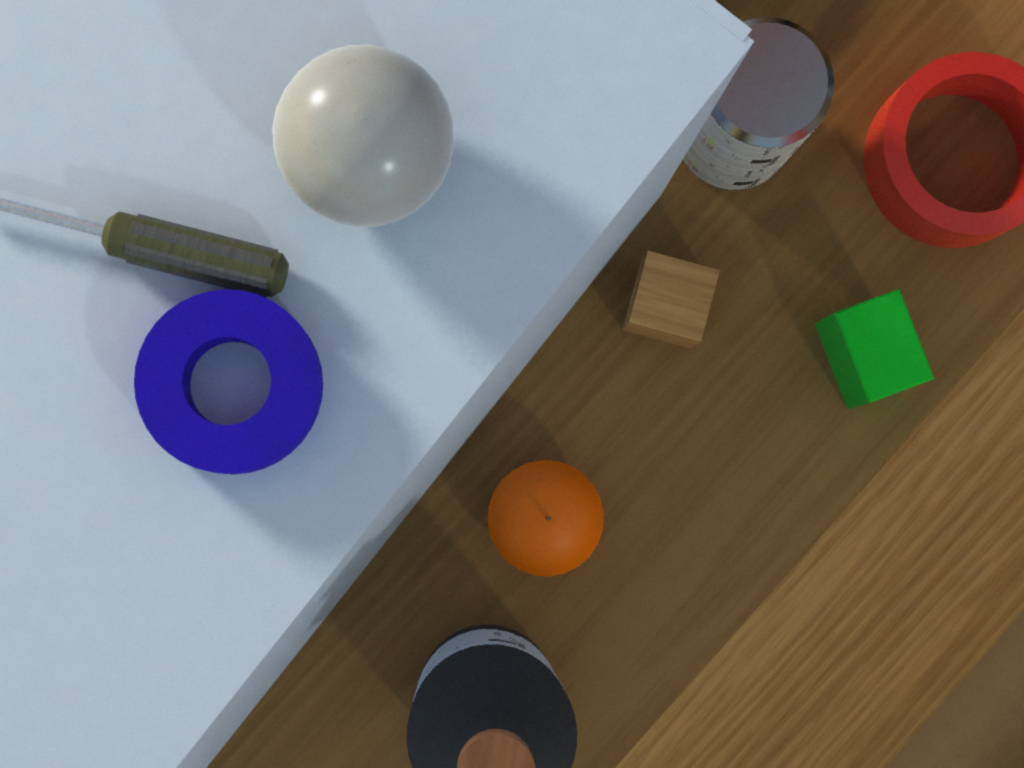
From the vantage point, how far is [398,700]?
964 millimetres

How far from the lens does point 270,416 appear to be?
63.3 centimetres

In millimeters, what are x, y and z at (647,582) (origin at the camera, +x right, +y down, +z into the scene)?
(75, 110, 972)

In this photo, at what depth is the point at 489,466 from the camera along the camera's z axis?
0.97 metres

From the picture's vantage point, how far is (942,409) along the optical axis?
6.105 ft

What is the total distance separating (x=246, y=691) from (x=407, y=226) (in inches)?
8.14

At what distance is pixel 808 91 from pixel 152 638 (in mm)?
431

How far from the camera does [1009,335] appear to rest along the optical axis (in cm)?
186.9

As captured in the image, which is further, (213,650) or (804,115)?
(804,115)

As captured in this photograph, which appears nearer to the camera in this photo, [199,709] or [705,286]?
[199,709]

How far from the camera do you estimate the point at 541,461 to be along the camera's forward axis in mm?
940

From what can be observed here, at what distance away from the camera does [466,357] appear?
2.152 ft

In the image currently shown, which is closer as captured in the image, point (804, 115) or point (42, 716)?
point (42, 716)

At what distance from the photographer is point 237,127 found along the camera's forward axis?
0.66m

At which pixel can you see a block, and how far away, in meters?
[671,300], 0.944 meters

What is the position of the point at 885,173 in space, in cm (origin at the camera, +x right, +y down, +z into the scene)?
(20.2, -11.4, 95.1)

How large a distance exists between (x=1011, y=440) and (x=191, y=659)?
4.519 ft

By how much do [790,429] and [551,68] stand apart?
37.4cm
